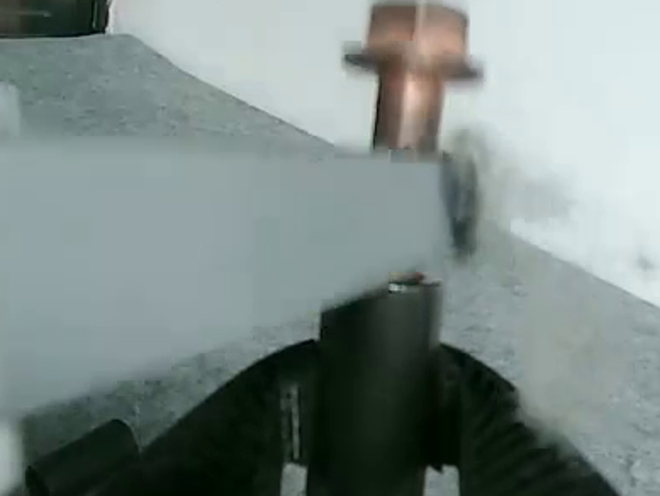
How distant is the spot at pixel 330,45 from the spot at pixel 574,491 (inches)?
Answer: 21 inches
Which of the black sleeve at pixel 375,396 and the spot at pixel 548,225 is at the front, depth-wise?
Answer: the black sleeve at pixel 375,396
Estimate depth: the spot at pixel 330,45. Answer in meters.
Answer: 0.58 meters
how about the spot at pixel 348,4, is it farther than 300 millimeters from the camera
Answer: yep
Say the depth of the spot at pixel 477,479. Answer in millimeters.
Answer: 95 millimeters
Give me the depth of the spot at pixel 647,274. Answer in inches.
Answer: 18 inches
